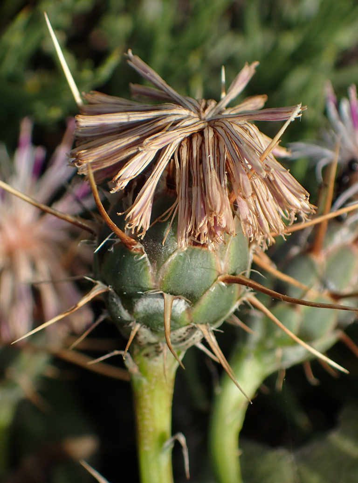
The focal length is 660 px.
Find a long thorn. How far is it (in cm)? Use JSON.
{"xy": [292, 335], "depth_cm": 7.0}
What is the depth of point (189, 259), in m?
0.063
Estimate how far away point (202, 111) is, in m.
0.065
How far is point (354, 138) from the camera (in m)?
0.089
